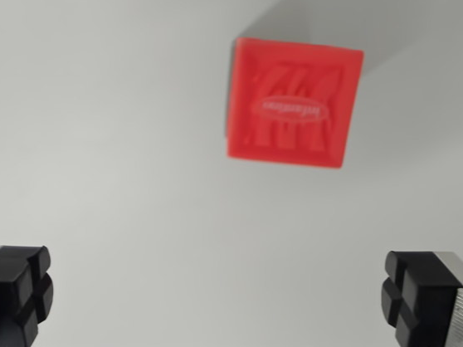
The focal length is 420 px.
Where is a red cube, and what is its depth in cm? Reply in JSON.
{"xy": [292, 90], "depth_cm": 19.0}
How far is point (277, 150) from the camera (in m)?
0.197
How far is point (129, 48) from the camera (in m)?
0.288
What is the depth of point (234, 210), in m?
0.320
